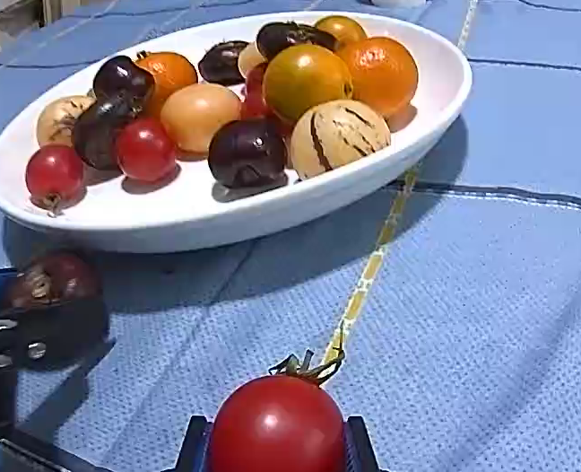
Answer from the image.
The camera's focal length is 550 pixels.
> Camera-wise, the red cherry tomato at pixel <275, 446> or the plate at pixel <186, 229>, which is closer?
the red cherry tomato
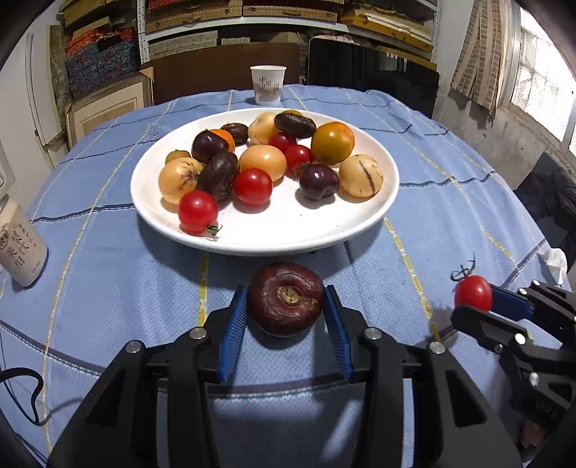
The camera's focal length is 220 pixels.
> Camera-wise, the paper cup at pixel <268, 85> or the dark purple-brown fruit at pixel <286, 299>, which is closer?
the dark purple-brown fruit
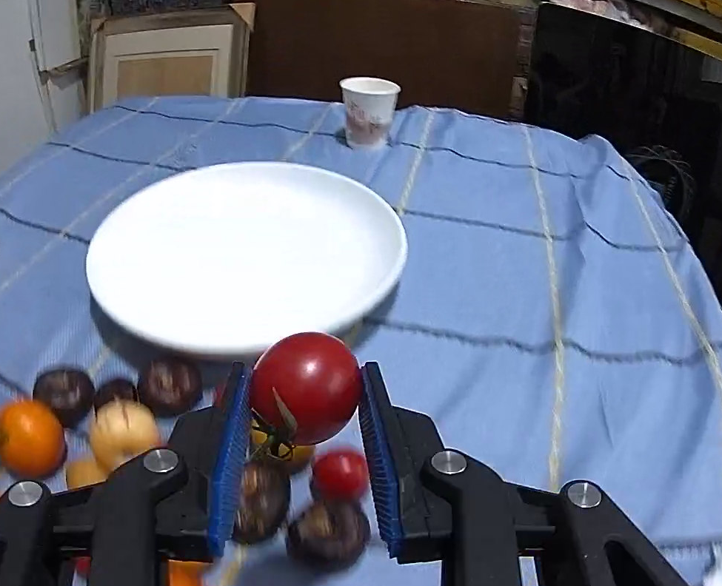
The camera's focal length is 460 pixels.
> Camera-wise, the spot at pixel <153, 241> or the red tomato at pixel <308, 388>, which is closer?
the red tomato at pixel <308, 388>
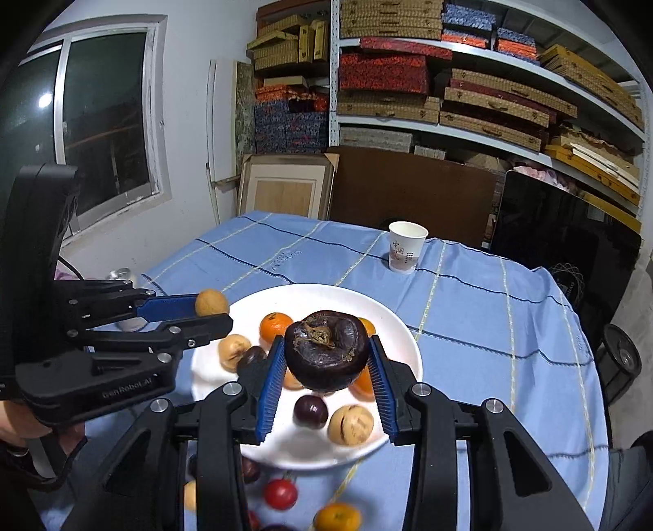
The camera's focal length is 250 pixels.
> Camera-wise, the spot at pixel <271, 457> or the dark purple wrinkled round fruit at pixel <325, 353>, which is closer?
the dark purple wrinkled round fruit at pixel <325, 353>
